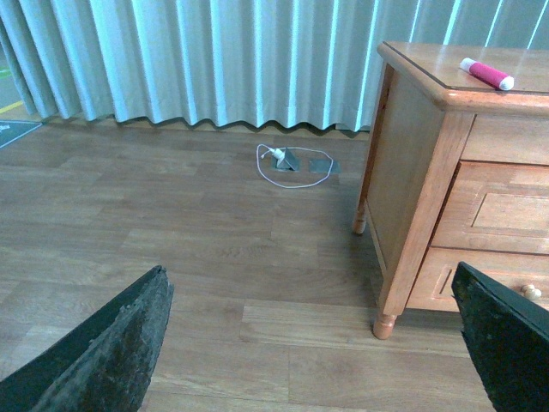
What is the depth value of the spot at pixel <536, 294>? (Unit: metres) approximately 0.564 metres
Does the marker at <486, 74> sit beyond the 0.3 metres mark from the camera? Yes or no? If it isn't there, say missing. yes
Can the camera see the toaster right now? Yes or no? no
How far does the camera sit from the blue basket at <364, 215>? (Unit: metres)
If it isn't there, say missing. missing
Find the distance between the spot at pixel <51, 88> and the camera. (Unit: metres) approximately 1.604 metres
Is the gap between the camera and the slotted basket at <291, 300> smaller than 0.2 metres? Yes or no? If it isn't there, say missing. missing
